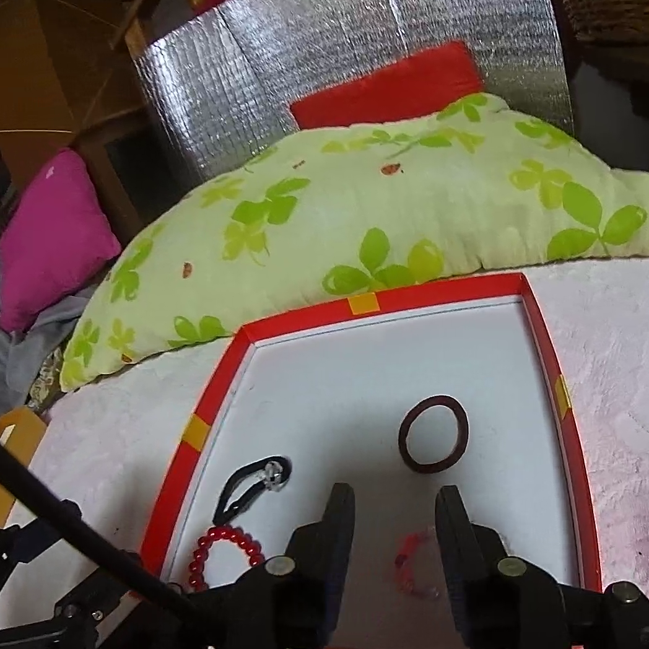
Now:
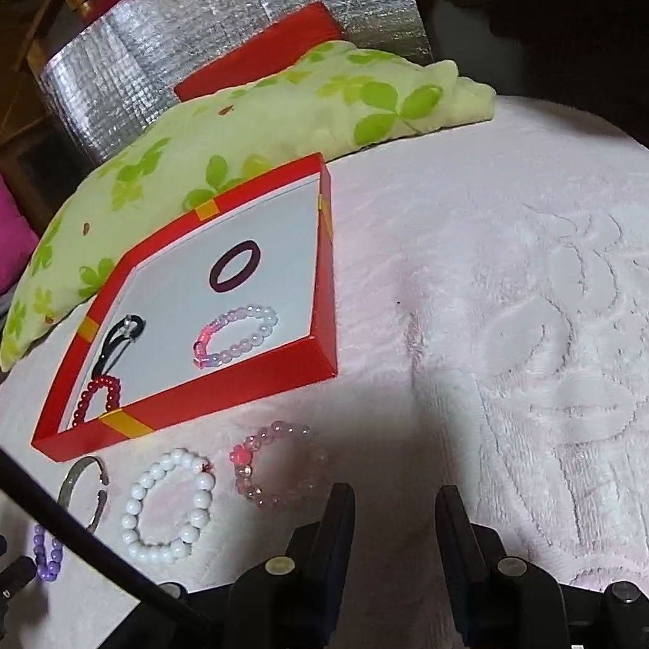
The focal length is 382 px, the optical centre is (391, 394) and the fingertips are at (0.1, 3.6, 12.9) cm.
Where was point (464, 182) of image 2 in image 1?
out of view
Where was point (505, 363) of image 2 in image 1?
out of view
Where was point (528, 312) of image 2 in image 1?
out of view
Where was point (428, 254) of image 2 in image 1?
out of view
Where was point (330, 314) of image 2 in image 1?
[594, 570]
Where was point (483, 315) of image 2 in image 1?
out of view
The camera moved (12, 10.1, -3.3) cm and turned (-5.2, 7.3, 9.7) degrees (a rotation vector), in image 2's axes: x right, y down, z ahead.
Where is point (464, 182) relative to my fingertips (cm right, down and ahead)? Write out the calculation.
Match in image 1: out of view, so can't triangulate
Depth by eye ≈ 27.3 cm
Right of the camera ≈ 5.9 cm
Down from the camera ≈ -17.3 cm
From the fingertips = (right, down, depth) - fingertips = (5.9, -17.3, 27.3) - (0.1, 3.6, 12.9) = (5.8, -20.9, 14.4) cm
Between the fingers? no
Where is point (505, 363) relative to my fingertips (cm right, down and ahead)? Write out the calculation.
Match in image 1: out of view, so can't triangulate
Depth by eye ≈ 16.8 cm
Right of the camera ≈ 5.2 cm
Down from the camera ≈ -1.4 cm
From the fingertips = (right, down, depth) - fingertips = (5.2, -1.4, 16.8) - (0.1, 3.6, 12.9) = (5.1, -5.0, 3.9) cm
Between the fingers? no
